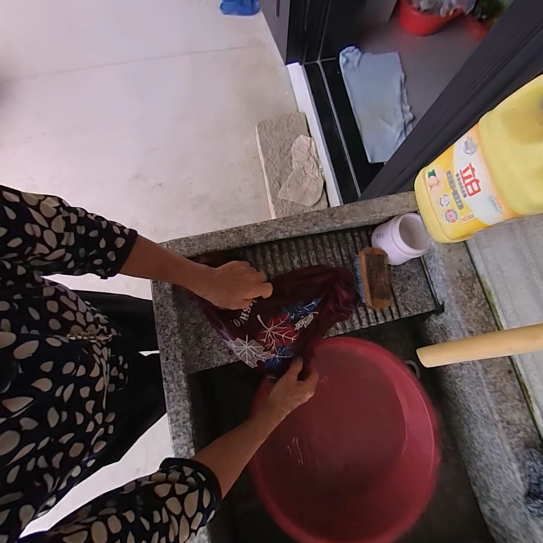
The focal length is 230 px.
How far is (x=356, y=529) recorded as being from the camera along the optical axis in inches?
16.87

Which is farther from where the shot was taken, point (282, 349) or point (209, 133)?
point (209, 133)

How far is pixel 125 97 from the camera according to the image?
4.760 ft

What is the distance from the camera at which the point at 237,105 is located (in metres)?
1.419

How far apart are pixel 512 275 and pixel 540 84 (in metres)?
0.261

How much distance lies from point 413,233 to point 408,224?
24 mm

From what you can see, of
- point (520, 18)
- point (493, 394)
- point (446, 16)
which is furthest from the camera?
point (446, 16)

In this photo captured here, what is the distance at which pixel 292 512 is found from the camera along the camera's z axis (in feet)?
1.443

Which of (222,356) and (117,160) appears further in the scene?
(117,160)

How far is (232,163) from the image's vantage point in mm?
1326

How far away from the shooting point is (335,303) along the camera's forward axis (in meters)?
0.482

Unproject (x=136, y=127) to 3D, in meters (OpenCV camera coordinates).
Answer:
(-0.828, -0.882, 1.435)

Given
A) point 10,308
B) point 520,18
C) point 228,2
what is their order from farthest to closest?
1. point 228,2
2. point 520,18
3. point 10,308

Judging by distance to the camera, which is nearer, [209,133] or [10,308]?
[10,308]

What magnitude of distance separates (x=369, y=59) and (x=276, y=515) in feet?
5.672

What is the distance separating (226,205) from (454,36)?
138.5 centimetres

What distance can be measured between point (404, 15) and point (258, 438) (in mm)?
1860

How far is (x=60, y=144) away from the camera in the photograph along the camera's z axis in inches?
54.16

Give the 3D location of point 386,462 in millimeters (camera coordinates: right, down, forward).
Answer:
(244, 405, 496)

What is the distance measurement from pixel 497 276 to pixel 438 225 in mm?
133

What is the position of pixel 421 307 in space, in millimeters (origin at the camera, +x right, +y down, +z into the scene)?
(340, 81, 529)

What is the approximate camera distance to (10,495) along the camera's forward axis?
0.574 ft

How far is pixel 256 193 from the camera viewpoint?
128.0 centimetres
